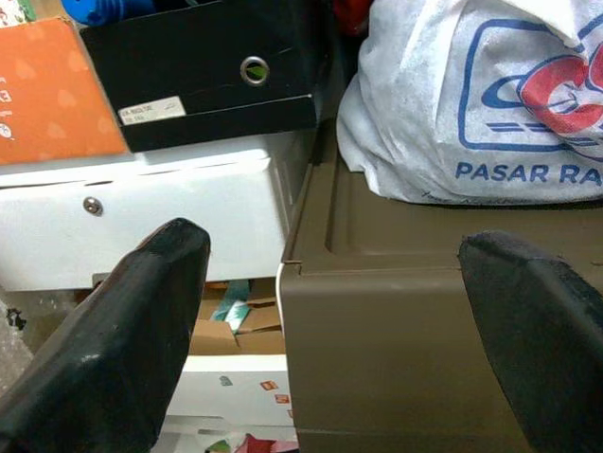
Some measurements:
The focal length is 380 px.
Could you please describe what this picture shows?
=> Two dark gripper fingers are in front of white drawers with an orange box and a black box on top, beside a brown plastic unit with a white printed bag on it.
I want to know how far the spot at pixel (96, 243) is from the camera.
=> Approx. 48.2 centimeters
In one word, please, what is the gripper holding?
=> Nothing
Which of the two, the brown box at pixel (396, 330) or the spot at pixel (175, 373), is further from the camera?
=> The brown box at pixel (396, 330)
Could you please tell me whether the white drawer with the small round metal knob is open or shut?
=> It looks shut
